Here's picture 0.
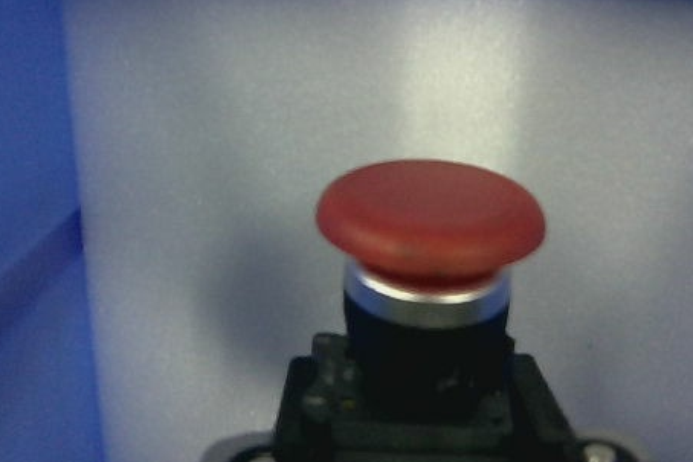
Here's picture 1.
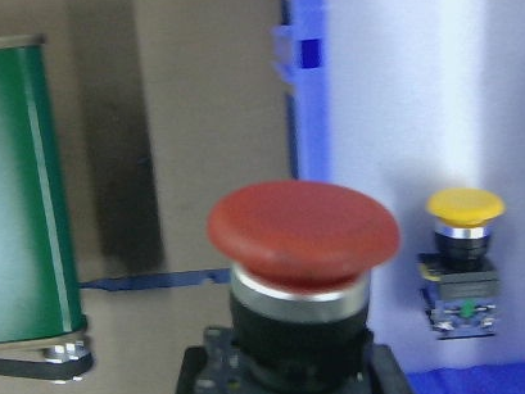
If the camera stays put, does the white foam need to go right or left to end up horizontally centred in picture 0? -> left
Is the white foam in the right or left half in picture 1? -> right
